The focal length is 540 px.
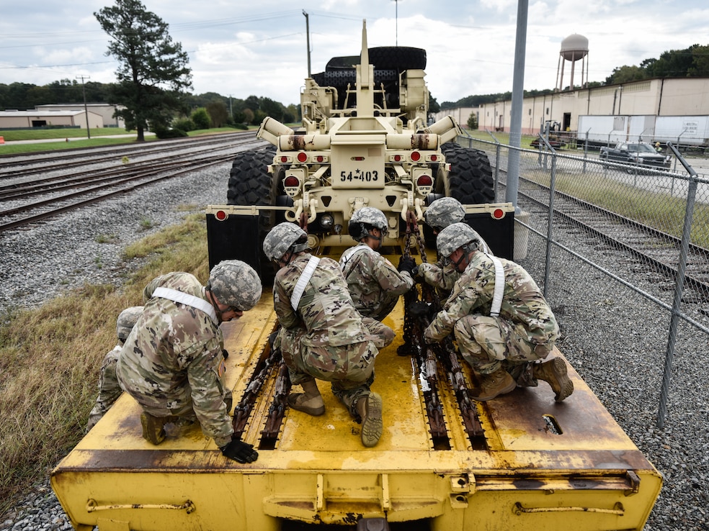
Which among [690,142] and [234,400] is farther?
[690,142]

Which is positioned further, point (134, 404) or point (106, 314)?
point (106, 314)

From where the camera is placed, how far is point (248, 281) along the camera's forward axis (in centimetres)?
280

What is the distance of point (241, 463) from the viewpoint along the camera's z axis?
2971mm

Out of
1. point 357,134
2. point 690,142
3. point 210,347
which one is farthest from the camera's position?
point 690,142

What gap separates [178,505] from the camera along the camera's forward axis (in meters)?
2.97

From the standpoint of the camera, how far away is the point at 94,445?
3.20 meters

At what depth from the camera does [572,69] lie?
47.5 metres

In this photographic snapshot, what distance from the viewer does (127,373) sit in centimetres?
297

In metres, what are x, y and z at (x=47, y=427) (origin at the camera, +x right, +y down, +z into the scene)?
(-2.36, 1.25, 4.25)

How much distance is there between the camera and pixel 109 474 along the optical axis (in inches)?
116

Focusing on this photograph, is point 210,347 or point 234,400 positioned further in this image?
point 234,400

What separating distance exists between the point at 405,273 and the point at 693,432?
8.18ft

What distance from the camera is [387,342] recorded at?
13.0 feet

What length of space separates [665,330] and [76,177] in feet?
58.0

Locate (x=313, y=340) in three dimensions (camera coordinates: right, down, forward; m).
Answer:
(-0.25, 0.46, 3.32)

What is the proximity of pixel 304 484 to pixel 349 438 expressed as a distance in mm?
451

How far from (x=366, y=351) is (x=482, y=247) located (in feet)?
3.63

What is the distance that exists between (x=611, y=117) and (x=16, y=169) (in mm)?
28557

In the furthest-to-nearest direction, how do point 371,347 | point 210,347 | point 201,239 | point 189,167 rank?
point 189,167, point 201,239, point 371,347, point 210,347

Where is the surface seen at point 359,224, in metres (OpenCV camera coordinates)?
(0.04, -0.30, 3.93)

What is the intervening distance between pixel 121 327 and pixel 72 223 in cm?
895

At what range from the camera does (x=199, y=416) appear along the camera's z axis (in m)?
2.92
